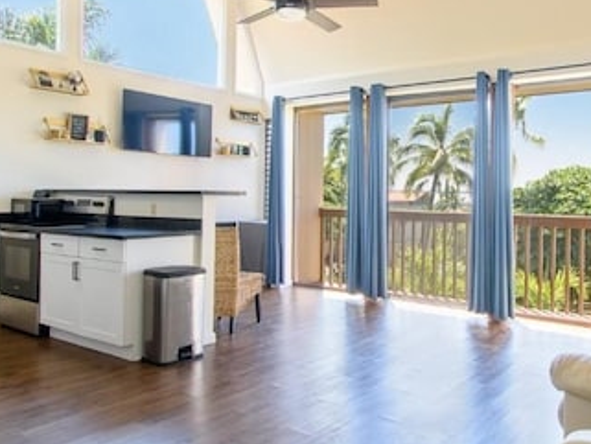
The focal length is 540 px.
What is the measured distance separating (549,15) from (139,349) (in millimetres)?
4527

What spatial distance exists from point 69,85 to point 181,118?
1.35 meters

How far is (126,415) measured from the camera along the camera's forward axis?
10.5 feet

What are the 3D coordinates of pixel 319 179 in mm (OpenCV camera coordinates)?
(369, -601, 7502)

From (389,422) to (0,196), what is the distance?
451cm

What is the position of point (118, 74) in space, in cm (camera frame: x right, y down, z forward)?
(-196, -169, 640)

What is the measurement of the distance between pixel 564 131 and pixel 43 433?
16.9ft

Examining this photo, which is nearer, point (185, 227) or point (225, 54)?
point (185, 227)

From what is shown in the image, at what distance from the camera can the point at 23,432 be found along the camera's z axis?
3030 millimetres

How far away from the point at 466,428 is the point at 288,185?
4894 mm

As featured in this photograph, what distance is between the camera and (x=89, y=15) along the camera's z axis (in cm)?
623

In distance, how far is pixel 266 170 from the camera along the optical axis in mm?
7798

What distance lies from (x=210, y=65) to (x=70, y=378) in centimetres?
468

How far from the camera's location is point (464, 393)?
131 inches

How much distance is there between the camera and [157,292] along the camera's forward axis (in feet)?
13.3

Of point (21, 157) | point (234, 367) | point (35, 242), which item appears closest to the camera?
point (234, 367)

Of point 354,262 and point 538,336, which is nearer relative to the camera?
point 538,336

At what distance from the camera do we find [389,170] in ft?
20.4

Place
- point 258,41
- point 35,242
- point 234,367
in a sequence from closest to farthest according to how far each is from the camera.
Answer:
point 234,367 < point 35,242 < point 258,41

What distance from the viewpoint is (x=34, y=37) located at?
5.93 m

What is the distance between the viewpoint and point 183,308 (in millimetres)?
4076

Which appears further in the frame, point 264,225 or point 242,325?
point 264,225

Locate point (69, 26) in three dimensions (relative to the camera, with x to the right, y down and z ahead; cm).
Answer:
(-234, -208, 601)
